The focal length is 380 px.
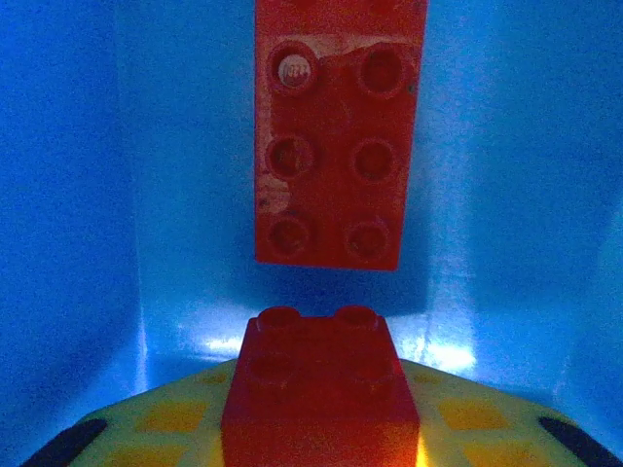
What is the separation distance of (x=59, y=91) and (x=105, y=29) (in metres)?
0.02

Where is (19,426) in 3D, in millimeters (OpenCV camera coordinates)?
(-56, 36, 72)

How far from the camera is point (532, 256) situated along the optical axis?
10.1cm

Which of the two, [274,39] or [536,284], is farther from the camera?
[536,284]

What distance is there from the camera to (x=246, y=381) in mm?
67

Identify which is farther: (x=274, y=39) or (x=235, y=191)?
(x=235, y=191)

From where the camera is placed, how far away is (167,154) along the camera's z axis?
0.322 ft

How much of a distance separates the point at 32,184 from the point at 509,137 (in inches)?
4.09

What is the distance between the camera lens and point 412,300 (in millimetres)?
106

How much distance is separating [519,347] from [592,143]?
0.190 feet

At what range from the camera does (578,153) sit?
0.09 metres

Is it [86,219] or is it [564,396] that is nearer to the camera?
[86,219]

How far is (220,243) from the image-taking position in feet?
0.34

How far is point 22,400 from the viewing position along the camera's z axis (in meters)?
0.07

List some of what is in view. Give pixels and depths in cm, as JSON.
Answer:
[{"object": "gripped red lego", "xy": [322, 389], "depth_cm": 6.6}]

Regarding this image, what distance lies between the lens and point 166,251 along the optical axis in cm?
10.6

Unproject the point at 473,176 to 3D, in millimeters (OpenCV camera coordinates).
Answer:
(40, -15, 95)
